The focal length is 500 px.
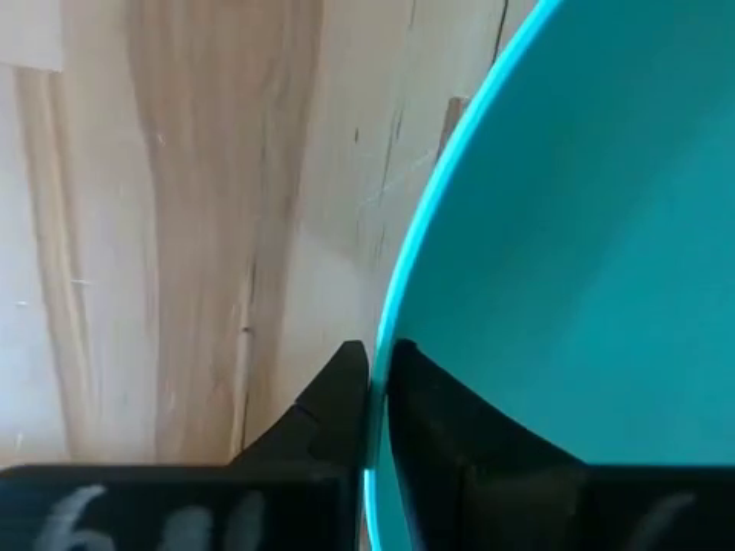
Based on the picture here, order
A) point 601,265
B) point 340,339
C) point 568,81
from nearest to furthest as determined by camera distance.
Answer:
point 568,81 → point 601,265 → point 340,339

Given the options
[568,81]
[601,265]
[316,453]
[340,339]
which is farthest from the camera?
[340,339]

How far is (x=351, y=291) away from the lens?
143mm

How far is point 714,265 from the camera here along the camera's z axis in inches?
5.33

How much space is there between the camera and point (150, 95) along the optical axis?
0.115 metres

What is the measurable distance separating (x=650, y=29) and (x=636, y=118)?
0.058 feet

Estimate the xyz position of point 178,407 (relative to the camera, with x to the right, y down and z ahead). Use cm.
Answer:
(-6.3, 4.4, 15.9)

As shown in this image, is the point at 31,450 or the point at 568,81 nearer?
the point at 568,81

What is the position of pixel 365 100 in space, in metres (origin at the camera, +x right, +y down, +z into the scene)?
(-0.001, -0.042, 0.119)

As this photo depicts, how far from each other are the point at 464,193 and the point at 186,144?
0.069 m

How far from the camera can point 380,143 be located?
0.408ft

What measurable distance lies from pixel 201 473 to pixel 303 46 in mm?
103

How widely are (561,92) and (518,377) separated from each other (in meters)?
0.070

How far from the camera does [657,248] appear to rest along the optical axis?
0.425 feet

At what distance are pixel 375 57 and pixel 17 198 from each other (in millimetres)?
99

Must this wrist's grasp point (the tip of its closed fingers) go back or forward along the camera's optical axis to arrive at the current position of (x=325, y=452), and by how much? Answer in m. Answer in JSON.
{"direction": "back", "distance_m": 0.050}

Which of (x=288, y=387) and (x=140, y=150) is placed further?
(x=288, y=387)

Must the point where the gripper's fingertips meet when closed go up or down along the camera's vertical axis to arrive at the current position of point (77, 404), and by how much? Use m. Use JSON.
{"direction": "down", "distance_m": 0.023}

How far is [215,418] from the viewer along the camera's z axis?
0.162 meters

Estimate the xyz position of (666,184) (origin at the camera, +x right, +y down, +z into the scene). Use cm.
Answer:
(7.1, -2.2, 12.2)

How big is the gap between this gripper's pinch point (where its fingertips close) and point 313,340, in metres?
0.045

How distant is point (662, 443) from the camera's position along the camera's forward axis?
0.506 ft

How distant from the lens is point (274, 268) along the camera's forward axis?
13.8 centimetres

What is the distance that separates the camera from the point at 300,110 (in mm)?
119

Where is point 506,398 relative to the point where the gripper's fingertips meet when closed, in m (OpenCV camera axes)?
(0.034, 0.013, 0.023)

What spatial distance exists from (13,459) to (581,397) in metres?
0.190

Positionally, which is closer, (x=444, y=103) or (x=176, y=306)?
(x=444, y=103)
